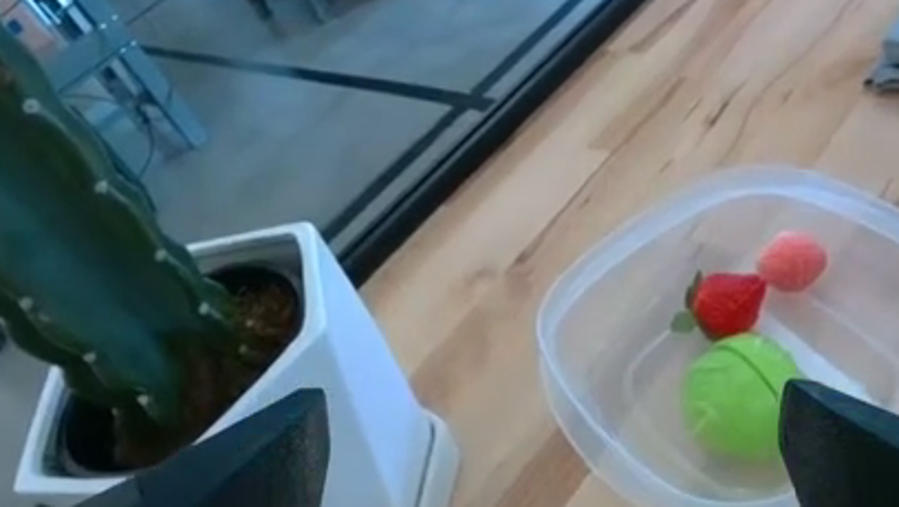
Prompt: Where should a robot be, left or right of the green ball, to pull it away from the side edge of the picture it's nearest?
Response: left

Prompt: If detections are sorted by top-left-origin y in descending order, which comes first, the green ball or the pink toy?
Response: the green ball

